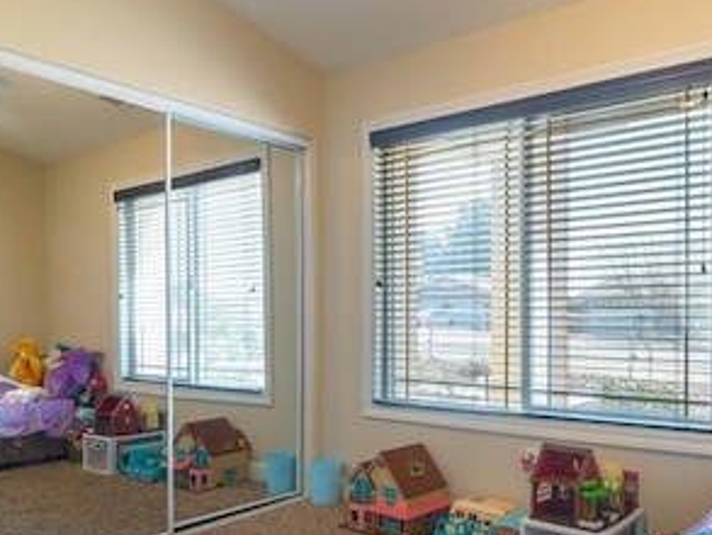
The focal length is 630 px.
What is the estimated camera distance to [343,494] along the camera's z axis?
3.50 metres

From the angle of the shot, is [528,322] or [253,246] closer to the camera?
[528,322]

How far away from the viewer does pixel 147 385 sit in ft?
10.4

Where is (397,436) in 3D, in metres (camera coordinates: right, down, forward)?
(0.24, 0.93, 3.34)

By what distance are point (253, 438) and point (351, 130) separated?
1.84 metres

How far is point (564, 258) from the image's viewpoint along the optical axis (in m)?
2.76

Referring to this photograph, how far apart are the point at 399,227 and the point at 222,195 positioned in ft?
3.13

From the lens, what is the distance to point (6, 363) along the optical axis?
283 centimetres

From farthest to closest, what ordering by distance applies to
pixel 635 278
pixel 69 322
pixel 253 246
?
pixel 253 246, pixel 69 322, pixel 635 278

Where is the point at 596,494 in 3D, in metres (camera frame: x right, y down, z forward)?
(0.95, 0.89, 2.27)

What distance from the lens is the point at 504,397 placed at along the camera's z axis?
9.70 feet

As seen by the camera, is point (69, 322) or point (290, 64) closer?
point (69, 322)

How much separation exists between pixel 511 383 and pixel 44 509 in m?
2.18

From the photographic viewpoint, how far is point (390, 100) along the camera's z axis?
3.52 metres

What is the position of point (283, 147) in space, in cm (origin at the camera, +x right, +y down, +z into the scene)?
(-38, -67, 378)

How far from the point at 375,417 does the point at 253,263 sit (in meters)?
1.09

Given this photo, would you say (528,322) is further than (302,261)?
No

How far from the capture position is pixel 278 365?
3.68 metres

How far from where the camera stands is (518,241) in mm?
2929

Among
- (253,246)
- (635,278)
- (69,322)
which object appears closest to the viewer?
(635,278)

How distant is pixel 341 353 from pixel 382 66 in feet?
5.31

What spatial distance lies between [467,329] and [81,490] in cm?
196

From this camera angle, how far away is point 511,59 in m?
3.01
